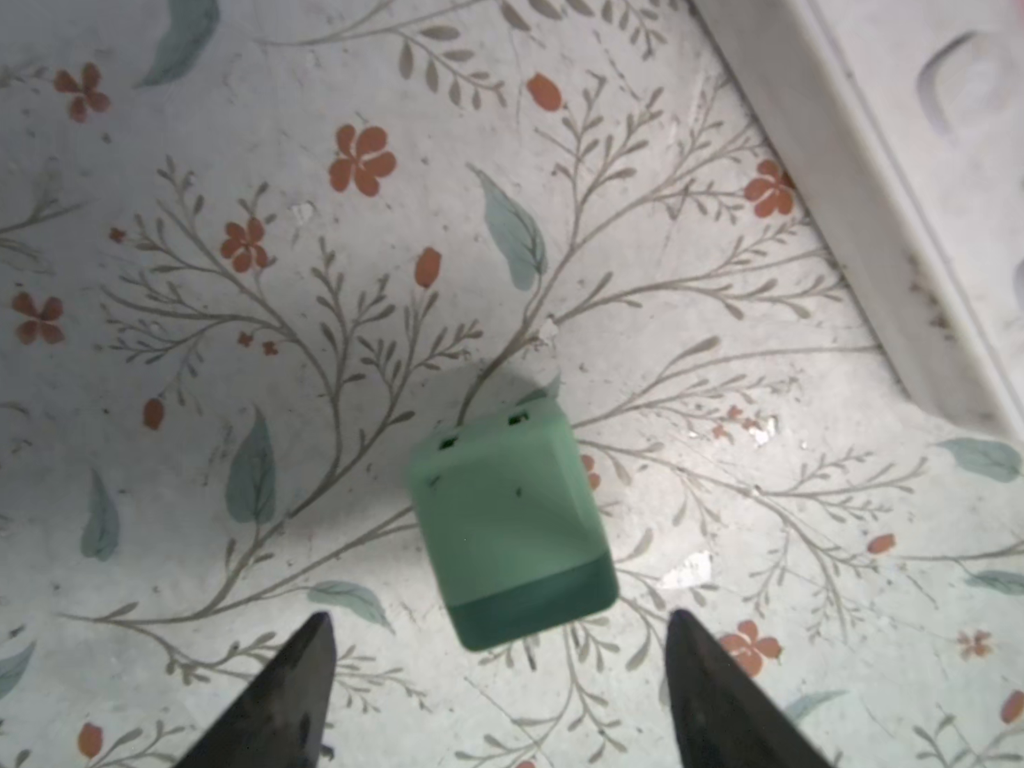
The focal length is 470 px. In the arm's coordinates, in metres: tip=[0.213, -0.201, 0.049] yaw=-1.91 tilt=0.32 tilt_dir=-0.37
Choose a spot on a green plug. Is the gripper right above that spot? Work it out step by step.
Green plug: at (505, 505)
Going straight down, the gripper lands at: (494, 594)
Error right in the picture ≈ 0.002 m
Error up in the picture ≈ 0.020 m
Picture right, in the arm's axes = (cos(yaw), sin(yaw)) = (cos(-1.91), sin(-1.91)) = (-0.333, -0.943)
Picture up, in the arm's axes = (-sin(yaw), cos(yaw)) = (0.943, -0.333)
Move = error right × picture right + error up × picture up = 0.002 × (-0.333, -0.943) + 0.020 × (0.943, -0.333) = (0.018, -0.009) m
Target = tip + move = (0.213, -0.201) + (0.018, -0.009) = (0.231, -0.210) m
Distance to move = √(0.018² + (-0.009)²) = 0.02012 m
Lined up (within 0.02 m)? 0.02012 ≥ 0.02, so no
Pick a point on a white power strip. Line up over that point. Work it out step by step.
White power strip: at (885, 55)
Going straight down, the gripper lands at: (494, 594)
Error right in the picture ≈ 0.073 m
Error up in the picture ≈ 0.105 m
Picture right, in the arm's axes = (cos(yaw), sin(yaw)) = (cos(-1.91), sin(-1.91)) = (-0.333, -0.943)
Picture up, in the arm's axes = (-sin(yaw), cos(yaw)) = (0.943, -0.333)
Move = error right × picture right + error up × picture up = 0.073 × (-0.333, -0.943) + 0.105 × (0.943, -0.333) = (0.075, -0.104) m
Target = tip + move = (0.213, -0.201) + (0.075, -0.104) = (0.288, -0.305) m
Distance to move = √(0.075² + (-0.104)²) = 0.128 m
Lined up already (within 0.02 m)? 0.128 ≥ 0.02, so no
